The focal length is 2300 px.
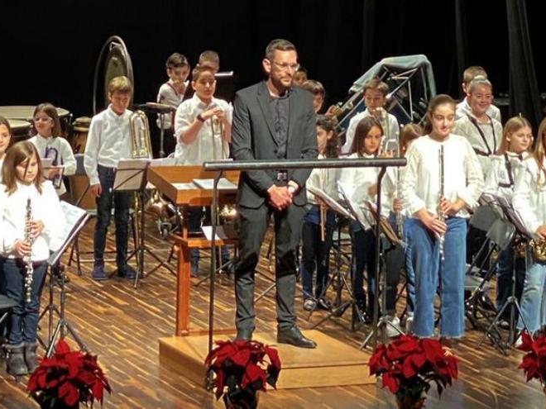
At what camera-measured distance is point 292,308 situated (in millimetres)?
13675

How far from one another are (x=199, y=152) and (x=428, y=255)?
405cm

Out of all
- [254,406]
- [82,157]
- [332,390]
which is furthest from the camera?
[82,157]

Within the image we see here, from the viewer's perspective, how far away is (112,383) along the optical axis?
13684 millimetres

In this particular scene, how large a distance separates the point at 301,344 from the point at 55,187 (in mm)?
4248

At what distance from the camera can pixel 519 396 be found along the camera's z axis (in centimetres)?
1355

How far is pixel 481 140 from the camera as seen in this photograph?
699 inches

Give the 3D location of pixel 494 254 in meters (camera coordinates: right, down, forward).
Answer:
(1.75, 0.40, 18.11)

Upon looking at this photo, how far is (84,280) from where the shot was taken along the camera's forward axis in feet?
61.3

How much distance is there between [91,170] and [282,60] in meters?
5.41

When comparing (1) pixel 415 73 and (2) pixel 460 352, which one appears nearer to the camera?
(2) pixel 460 352

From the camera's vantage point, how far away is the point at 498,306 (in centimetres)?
1613

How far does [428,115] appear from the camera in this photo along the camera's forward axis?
14800 millimetres

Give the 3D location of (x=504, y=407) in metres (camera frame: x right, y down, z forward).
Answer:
(1.32, 1.17, 13.15)

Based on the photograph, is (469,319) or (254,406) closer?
(254,406)

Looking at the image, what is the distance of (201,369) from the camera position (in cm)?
1342

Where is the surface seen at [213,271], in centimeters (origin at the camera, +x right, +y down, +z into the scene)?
(-33, 37, 1266)

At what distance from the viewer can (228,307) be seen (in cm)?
1719

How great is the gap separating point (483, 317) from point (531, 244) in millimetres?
1797

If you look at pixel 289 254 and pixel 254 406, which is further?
pixel 289 254

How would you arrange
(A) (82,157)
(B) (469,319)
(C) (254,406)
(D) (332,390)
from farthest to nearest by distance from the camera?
(A) (82,157) > (B) (469,319) > (D) (332,390) > (C) (254,406)

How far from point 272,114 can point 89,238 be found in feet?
28.3

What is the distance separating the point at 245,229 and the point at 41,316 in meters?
2.09
